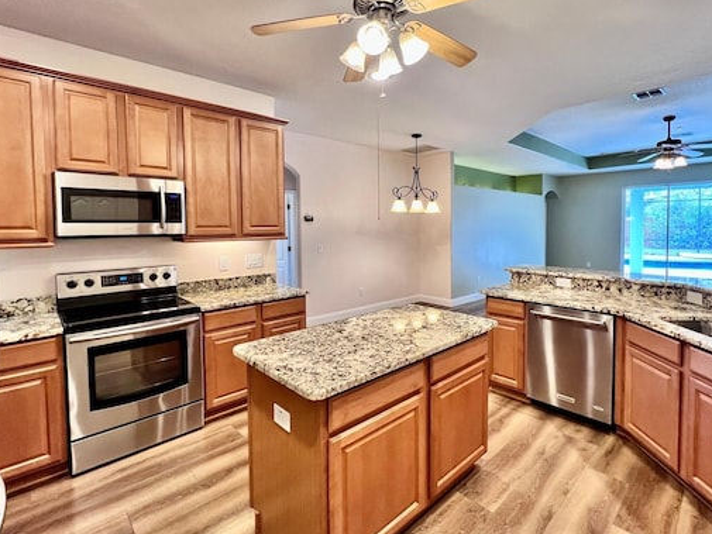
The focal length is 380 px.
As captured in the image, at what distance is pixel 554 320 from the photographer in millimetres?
2814

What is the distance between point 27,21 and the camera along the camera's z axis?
2.28 m

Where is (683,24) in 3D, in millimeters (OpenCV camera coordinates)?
(1992, -1476, 2099)

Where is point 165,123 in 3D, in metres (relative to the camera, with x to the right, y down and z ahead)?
(-1.38, -1.06, 2.80)

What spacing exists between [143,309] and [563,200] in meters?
9.36

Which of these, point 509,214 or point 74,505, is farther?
point 509,214

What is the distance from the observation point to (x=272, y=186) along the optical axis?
3394 mm

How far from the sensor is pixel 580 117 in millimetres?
4760

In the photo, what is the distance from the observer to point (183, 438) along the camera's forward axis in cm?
281

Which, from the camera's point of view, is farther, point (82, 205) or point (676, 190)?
point (676, 190)

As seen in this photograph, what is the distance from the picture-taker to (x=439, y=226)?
646 cm

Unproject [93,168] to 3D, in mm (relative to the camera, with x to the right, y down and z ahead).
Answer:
(-1705, -656, 2556)

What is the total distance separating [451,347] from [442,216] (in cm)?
474

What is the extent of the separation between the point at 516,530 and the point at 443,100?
3.36 meters

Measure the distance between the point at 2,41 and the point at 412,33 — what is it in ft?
8.26

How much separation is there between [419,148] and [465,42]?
3700 millimetres

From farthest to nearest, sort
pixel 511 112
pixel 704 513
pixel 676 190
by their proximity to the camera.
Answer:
pixel 676 190 > pixel 511 112 > pixel 704 513

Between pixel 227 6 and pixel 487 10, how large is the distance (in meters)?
1.44

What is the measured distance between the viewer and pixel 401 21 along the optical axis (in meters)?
2.13

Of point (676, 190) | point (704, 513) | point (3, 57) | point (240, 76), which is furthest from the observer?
point (676, 190)

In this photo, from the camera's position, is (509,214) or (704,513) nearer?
(704,513)

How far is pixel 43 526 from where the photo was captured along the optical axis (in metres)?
2.08

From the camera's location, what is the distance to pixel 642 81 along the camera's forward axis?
2.96m
